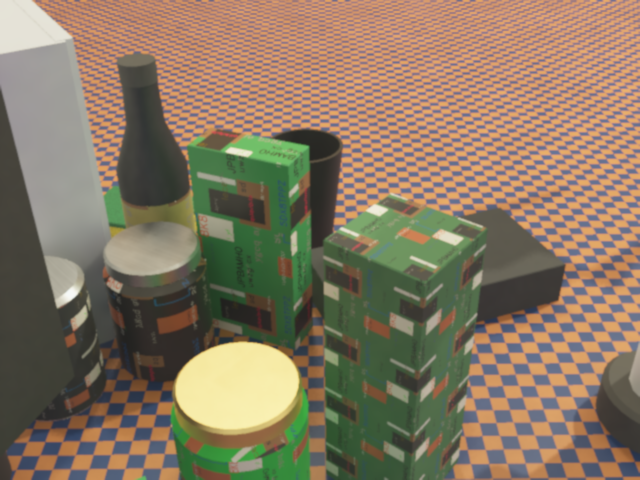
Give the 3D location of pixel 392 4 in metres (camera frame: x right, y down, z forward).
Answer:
(0.144, -0.466, 1.509)

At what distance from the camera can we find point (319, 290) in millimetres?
681

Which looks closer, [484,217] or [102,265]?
[102,265]

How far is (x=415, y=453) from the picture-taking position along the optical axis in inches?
18.68

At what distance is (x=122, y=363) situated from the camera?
0.63 metres

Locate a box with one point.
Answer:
[255, 233]

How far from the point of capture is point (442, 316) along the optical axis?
433 millimetres

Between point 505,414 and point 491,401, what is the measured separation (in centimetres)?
1.6

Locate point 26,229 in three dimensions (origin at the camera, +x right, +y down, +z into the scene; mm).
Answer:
(-171, -6, 444)

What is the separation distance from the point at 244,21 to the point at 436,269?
1.12 meters

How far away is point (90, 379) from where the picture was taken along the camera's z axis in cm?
58.8

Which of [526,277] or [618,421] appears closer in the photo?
[618,421]

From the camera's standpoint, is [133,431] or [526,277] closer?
[133,431]

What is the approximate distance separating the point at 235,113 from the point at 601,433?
683 millimetres

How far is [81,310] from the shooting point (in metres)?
0.56

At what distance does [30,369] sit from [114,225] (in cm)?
32.7

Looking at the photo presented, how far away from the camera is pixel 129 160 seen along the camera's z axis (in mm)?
622

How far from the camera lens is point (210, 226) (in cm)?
62.1
